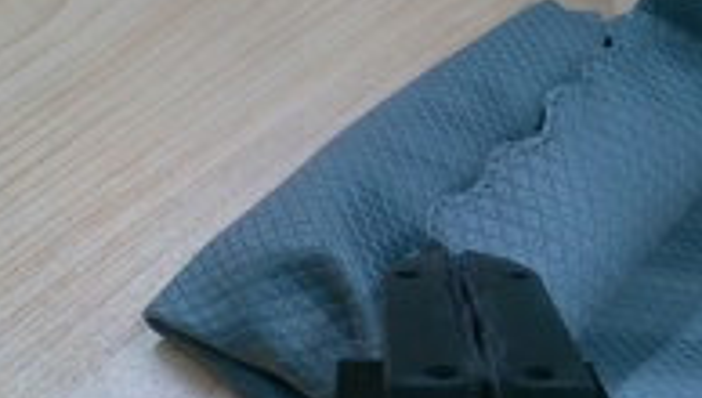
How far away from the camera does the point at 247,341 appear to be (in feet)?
0.392

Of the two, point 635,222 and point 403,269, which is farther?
point 635,222

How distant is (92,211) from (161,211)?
14 millimetres

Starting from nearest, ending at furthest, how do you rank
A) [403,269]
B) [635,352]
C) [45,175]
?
1. [403,269]
2. [635,352]
3. [45,175]

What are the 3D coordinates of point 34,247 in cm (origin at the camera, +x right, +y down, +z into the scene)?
(-6.3, 1.0, 15.9)

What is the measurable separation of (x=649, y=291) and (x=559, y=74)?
4.8 cm

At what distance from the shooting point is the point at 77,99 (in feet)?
0.604

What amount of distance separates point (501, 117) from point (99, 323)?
0.086 meters

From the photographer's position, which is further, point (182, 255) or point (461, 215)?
point (182, 255)

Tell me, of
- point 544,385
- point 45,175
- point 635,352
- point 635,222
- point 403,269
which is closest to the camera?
point 544,385

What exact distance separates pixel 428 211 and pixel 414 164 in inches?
0.53

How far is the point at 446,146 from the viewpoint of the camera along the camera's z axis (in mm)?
142

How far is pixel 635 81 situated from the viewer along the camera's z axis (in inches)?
5.28

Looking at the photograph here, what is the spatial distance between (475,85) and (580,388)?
0.313 feet

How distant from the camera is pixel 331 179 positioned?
0.435ft

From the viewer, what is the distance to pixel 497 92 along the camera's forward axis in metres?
0.157

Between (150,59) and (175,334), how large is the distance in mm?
77

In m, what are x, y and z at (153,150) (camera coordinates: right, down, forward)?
(-0.043, -0.010, 0.176)

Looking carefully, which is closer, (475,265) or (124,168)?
(475,265)

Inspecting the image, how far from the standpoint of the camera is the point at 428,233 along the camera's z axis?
0.383 feet

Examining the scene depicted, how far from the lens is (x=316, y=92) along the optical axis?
191 mm

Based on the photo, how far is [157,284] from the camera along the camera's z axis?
6.11 inches

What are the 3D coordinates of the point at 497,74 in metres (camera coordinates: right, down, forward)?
(0.030, -0.025, 0.163)
